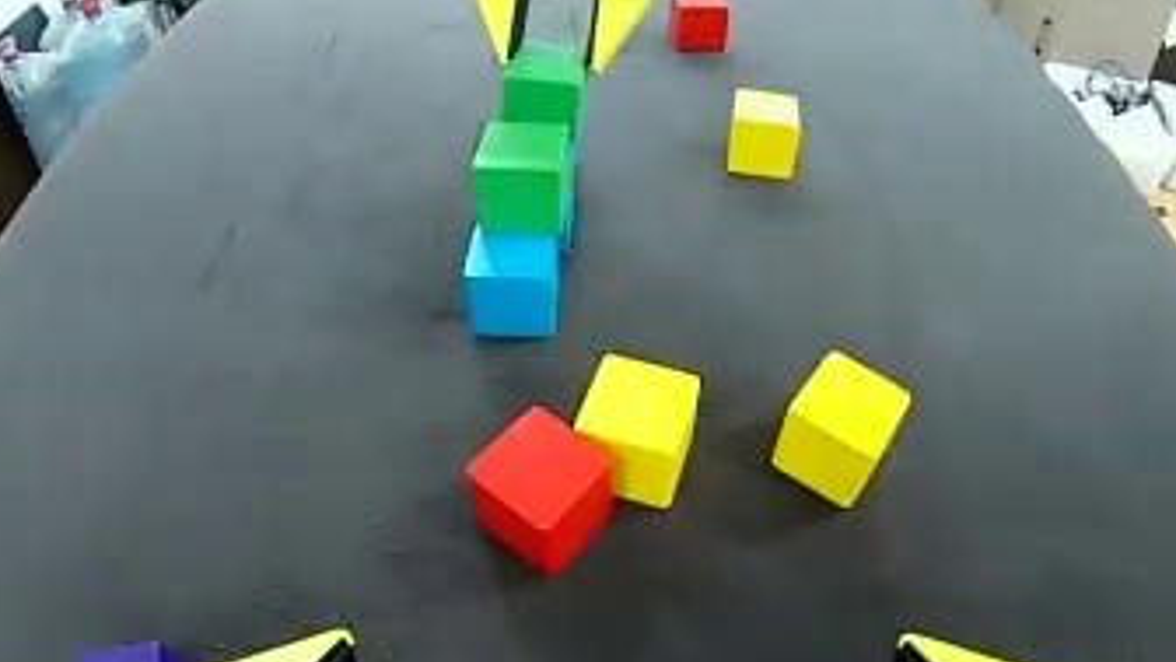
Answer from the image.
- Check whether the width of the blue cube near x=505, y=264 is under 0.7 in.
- No
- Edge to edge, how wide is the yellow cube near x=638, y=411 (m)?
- Around 0.033 m
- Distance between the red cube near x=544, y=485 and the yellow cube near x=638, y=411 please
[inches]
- Around 1.4 in
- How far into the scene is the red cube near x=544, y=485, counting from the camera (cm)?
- Around 19.6 cm
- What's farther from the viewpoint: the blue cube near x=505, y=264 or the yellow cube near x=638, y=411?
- The blue cube
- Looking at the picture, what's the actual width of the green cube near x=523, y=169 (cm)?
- Around 3.2 cm
